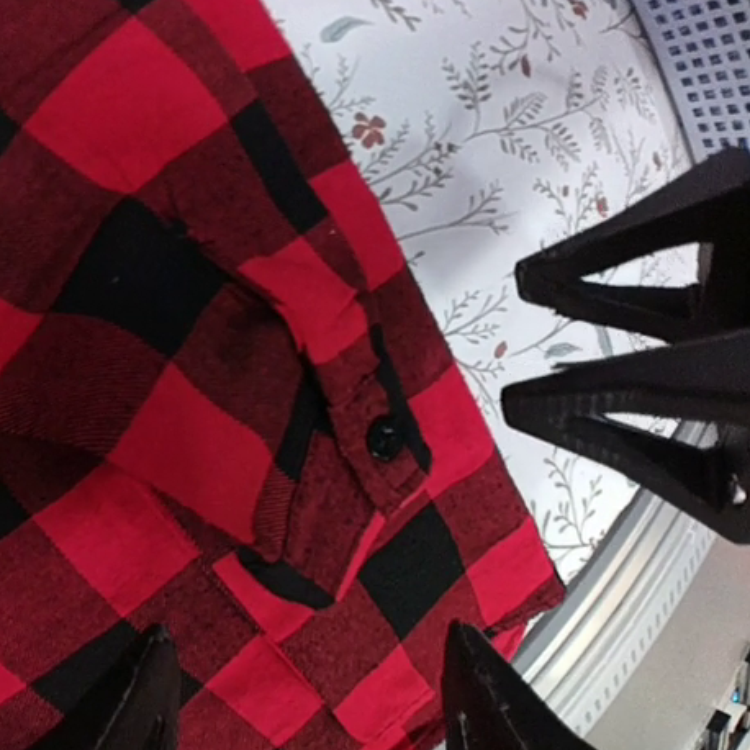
To put the cloth at x=115, y=390 dead centre, is aiming the camera a bit more to the left the correct fix?

Yes.

Would cropping away the right half of this picture keep the part of the cloth at x=115, y=390 in view?

Yes.

